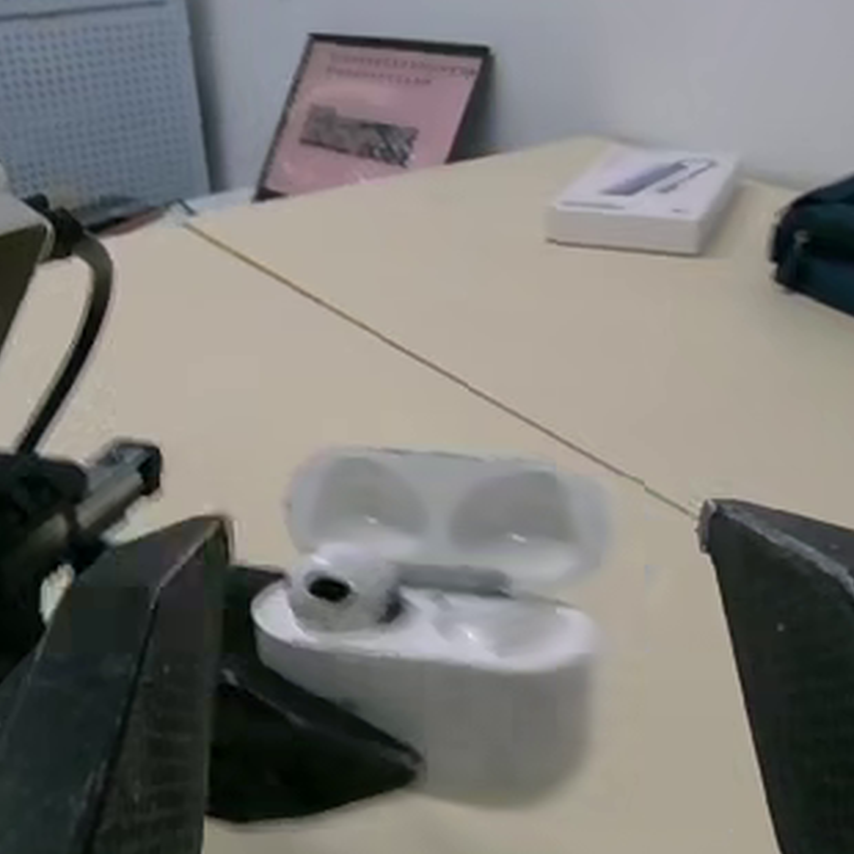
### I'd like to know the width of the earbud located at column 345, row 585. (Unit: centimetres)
1.5

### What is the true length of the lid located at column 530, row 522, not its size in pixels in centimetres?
4.2

